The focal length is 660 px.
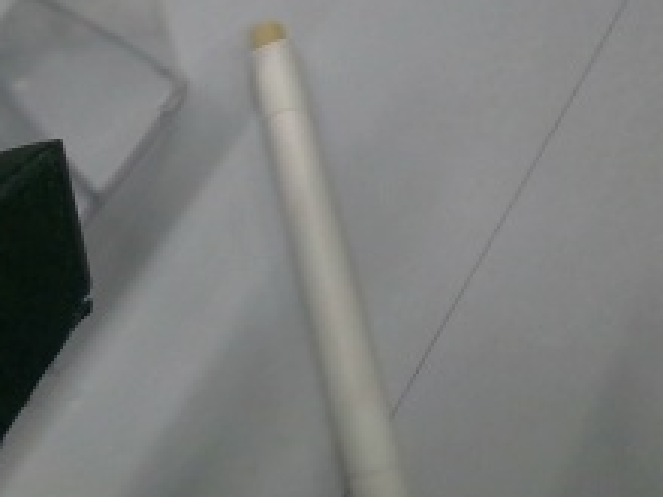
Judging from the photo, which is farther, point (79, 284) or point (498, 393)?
point (498, 393)

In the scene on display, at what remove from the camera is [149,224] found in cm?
17.2

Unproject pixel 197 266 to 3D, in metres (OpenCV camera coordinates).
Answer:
(-0.034, 0.005, 0.169)

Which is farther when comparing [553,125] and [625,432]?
[553,125]

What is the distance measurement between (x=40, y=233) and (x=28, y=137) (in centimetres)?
11.2

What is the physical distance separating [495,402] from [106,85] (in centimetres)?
13.4

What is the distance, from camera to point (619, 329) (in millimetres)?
168

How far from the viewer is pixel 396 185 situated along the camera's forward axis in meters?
0.18

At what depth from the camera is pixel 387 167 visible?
0.18 m

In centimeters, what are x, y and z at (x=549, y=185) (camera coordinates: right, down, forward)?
(6.1, -1.8, 17.8)

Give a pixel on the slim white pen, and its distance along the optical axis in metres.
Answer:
(326, 287), 0.166 metres

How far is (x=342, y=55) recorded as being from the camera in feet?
0.61

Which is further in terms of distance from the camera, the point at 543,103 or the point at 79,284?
the point at 543,103

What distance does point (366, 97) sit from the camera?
0.18 m

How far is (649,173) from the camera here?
0.591 ft

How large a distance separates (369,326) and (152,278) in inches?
2.21

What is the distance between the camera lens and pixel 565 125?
183 mm

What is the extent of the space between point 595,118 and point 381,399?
101 mm
